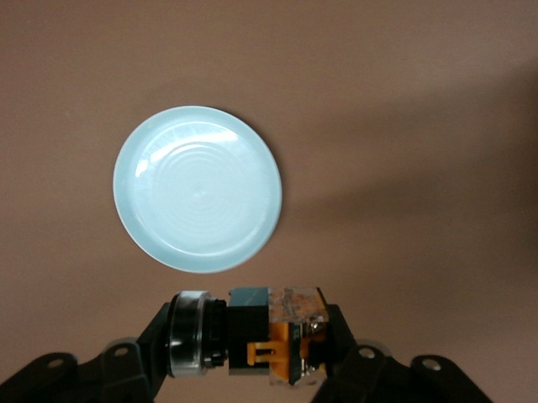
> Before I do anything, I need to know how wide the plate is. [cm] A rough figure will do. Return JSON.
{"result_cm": 19}
